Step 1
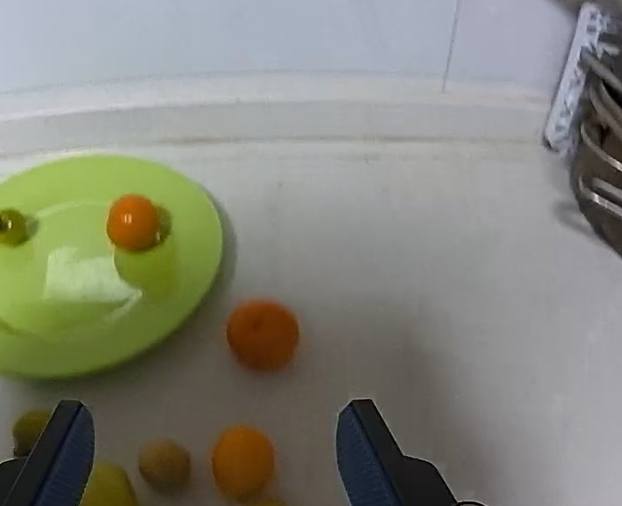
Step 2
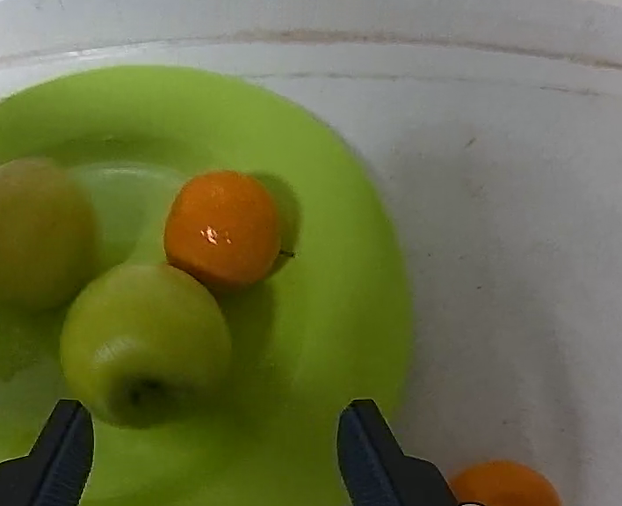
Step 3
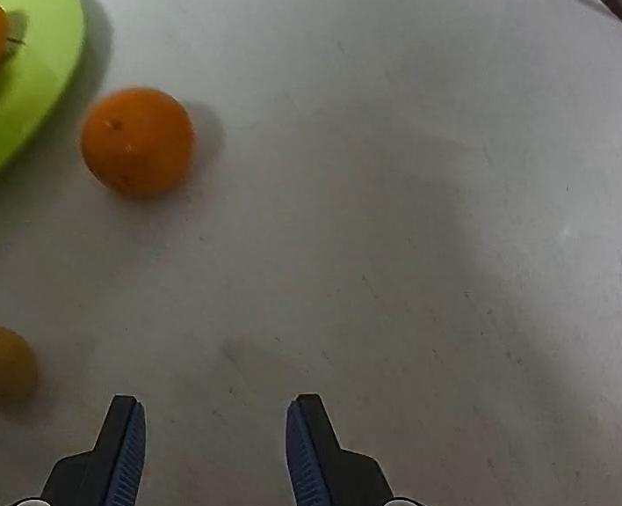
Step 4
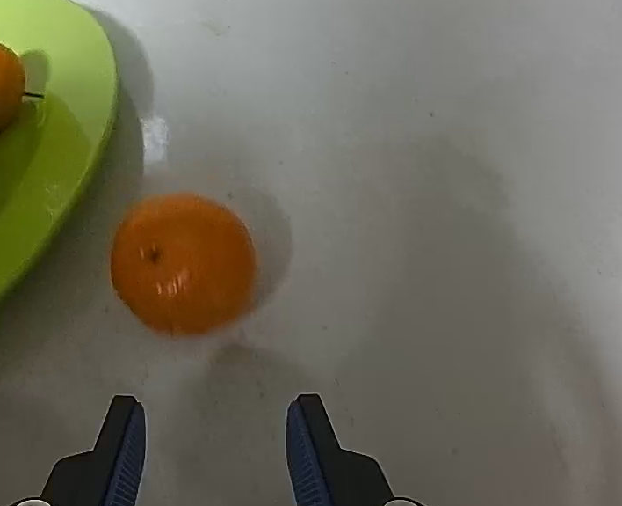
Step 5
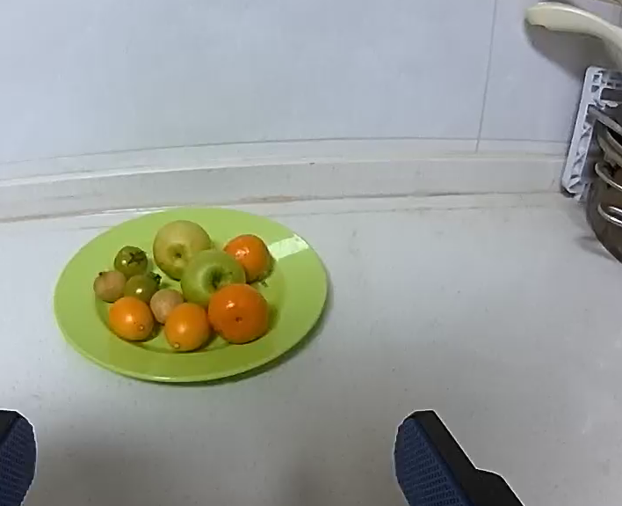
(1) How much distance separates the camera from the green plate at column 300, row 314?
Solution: I'd say 40.6 cm.
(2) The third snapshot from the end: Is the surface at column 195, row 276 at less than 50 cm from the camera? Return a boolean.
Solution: True
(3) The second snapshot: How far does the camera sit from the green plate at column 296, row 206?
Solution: Its depth is about 19.8 cm.
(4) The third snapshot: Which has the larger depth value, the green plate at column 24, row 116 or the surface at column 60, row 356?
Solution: The green plate at column 24, row 116 is the more distant one.
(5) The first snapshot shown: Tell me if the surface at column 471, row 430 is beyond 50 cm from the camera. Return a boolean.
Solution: False
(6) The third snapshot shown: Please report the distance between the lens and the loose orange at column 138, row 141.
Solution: Depth: 17.8 cm.
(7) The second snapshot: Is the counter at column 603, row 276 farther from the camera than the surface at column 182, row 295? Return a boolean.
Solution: True
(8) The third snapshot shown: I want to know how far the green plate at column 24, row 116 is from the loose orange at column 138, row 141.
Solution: I'd say 6.6 cm.
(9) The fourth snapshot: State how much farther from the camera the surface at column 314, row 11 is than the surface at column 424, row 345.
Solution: Around 7.9 cm deeper.
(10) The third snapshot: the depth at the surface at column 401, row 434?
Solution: Somewhere near 16.7 cm.
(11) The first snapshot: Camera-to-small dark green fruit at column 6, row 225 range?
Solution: 35.9 cm, roughly.
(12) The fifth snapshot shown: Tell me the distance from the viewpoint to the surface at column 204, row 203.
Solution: Roughly 56.4 cm from the viewpoint.
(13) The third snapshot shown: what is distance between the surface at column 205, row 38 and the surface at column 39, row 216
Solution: They're about 12.4 cm apart.
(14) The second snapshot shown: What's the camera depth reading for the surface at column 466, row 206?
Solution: 22.2 cm or so.
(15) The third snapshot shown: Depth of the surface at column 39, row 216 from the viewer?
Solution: It's 19.7 cm away.
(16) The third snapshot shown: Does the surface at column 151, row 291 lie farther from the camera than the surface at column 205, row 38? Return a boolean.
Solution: False
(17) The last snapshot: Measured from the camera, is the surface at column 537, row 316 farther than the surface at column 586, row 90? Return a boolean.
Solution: False
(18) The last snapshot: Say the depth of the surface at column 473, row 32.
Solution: Maybe 52.3 cm.
